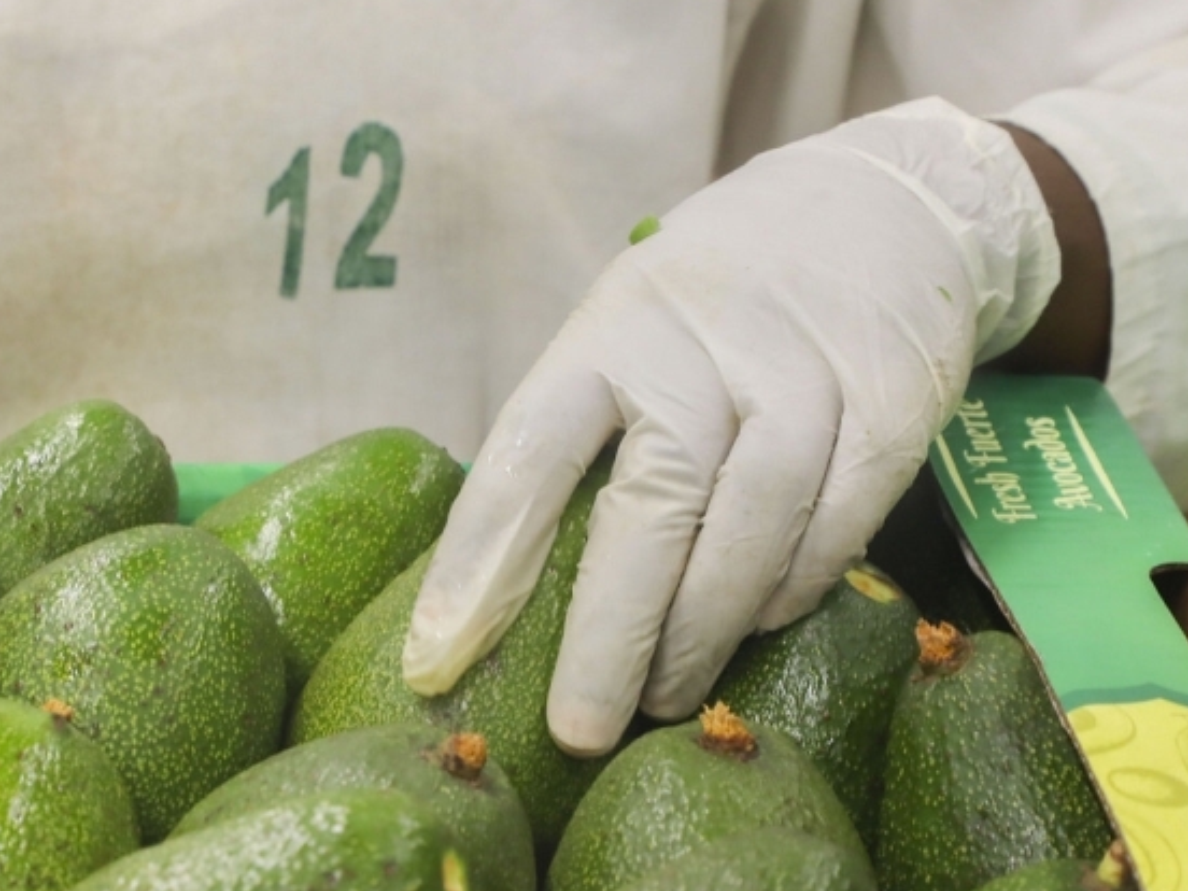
Please compare the point at column 130, row 668 and the point at column 1072, row 160 and say which is nearer to the camera. -> point at column 130, row 668
How far is the white latex glove near column 739, row 409 away from the point at column 1051, row 814? Give it in mm. Leave out the unit. -> 133
depth of the white latex glove near column 739, row 409
Give it in mm. Leave out the unit. -> 684
Give me the depth of the point at column 1003, row 683. Give it in mm. Leave out the unit. -> 622
Quick check: how far is the point at column 130, row 668 from the point at column 1072, row 160? Give it in mm. Leave out the unit. -> 319
From where this photo was taken, how far away is the point at column 1051, row 814? Give it in mm. Leave out the unit. -> 608
